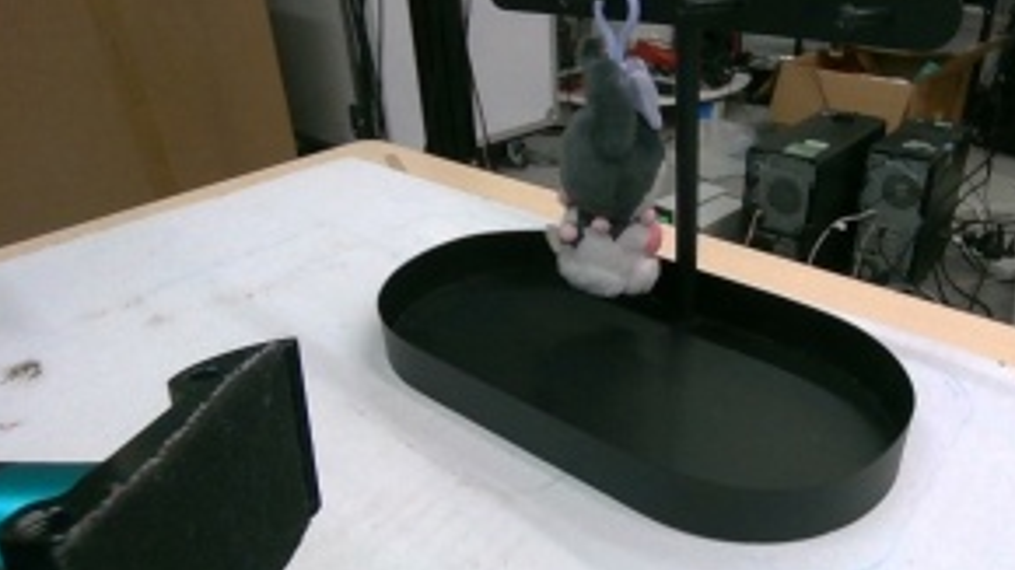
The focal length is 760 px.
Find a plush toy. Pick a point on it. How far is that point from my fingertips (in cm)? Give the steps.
Where the fingertips would meet: at (651, 379), depth: about 11.2 cm
Plush toy: at (603, 239), depth: about 40.0 cm
Ahead = object depth - fingertip depth = 40.0 - 11.2 = 28.8 cm
Right of the fingertips: about -0.2 cm
Down from the fingertips: about -5.6 cm
Total distance = sqrt(ahead^2 + right^2 + down^2) = sqrt(28.8^2 + (-0.2)^2 + (-5.6)^2) = 29.3 cm
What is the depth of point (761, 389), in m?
0.391
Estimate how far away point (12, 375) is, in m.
0.417
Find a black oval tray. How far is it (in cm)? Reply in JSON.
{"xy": [722, 410], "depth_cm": 37.6}
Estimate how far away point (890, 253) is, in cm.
173.8
